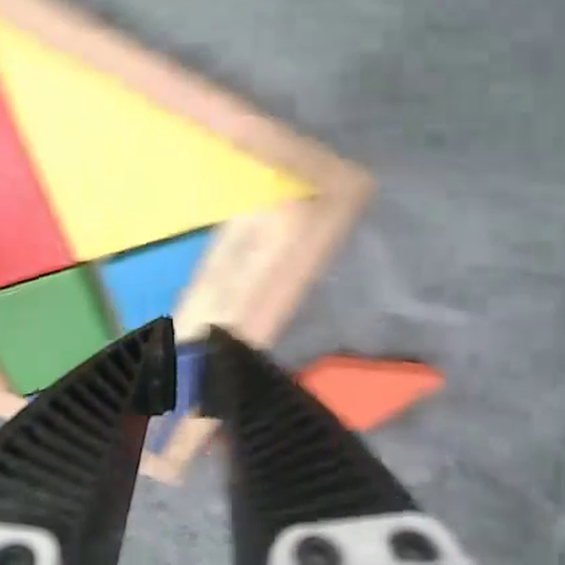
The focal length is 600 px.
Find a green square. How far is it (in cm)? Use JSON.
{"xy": [42, 324], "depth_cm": 18.2}
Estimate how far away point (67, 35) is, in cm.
15.4
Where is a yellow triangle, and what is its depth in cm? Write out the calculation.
Pixel: (134, 176)
Edges: (72, 242), (149, 101)
Apparent span = sqrt((149 - 72)^2 + (242 - 101)^2) = 161 px
Actual span ≈ 4.6 cm
Distance from the camera = focal length * actual span / apparent span = 600 * 4.6 / 161 = 17.1 cm
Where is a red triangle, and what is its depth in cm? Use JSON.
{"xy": [366, 391], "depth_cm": 19.2}
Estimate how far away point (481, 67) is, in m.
0.163
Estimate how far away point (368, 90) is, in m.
0.165
